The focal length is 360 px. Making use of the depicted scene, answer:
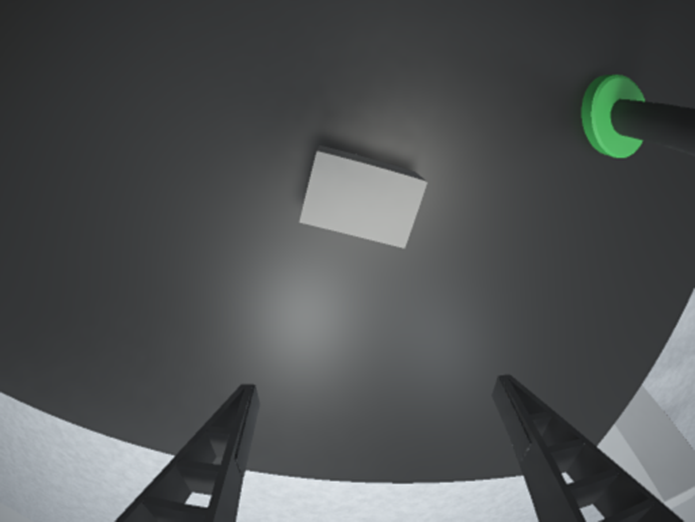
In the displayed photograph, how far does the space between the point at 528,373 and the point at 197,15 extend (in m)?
0.566

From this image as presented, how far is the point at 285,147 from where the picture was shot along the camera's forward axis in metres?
0.311

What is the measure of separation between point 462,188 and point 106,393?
1.822 ft

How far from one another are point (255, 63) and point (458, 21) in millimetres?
186

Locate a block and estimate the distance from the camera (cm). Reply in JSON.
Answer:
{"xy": [363, 197], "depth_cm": 28.6}

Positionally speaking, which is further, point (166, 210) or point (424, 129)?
point (166, 210)

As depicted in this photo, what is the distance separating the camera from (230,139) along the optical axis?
1.003 feet

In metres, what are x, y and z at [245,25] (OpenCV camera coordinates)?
(-0.090, -0.207, 0.263)

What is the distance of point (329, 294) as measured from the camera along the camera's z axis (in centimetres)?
37.4

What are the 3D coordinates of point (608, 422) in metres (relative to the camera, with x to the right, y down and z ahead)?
(0.496, 0.305, 0.513)

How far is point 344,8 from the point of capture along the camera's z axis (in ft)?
0.856

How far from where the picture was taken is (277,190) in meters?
0.328

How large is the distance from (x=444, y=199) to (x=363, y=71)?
14.2 cm

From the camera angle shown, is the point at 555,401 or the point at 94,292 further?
the point at 555,401

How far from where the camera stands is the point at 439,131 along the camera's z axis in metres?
0.309

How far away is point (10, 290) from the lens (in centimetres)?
36.1

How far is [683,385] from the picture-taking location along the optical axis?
5.044 feet
